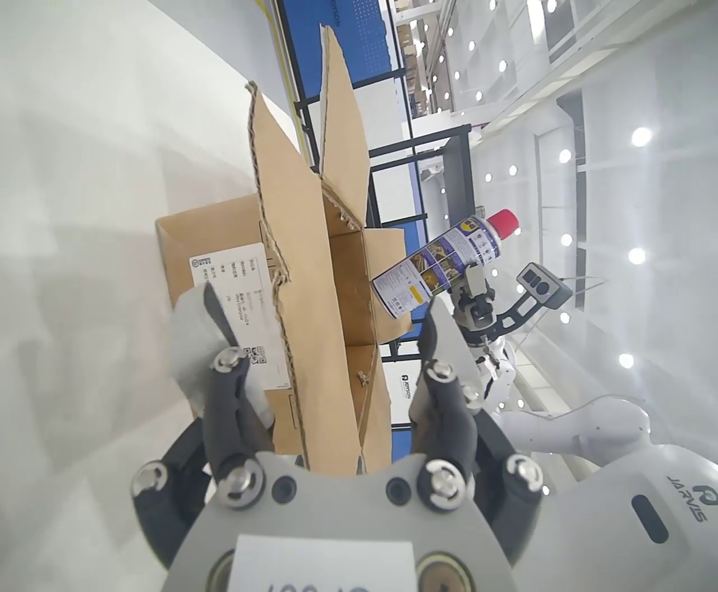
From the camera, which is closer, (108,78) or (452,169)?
(108,78)

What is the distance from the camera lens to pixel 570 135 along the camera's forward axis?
13.118ft

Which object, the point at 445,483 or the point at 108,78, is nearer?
the point at 445,483

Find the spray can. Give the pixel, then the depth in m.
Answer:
(444, 262), 0.330 m

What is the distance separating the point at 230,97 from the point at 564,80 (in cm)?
551.0

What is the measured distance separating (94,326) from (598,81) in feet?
18.81

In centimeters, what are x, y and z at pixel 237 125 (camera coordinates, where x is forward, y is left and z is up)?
(40.7, 16.4, 27.3)

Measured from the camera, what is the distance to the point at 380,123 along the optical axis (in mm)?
2653

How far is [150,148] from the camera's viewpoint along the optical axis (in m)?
0.24

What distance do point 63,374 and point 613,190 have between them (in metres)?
5.50

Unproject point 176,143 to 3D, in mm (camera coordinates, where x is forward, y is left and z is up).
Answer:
(275, 177, 167)

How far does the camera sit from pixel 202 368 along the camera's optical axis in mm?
89

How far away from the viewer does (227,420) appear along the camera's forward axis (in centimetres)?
7.4

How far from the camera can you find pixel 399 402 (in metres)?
3.64

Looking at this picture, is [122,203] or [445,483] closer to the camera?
[445,483]

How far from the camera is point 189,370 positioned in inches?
3.46

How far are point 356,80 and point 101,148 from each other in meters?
3.14

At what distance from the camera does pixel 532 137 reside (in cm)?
472.0
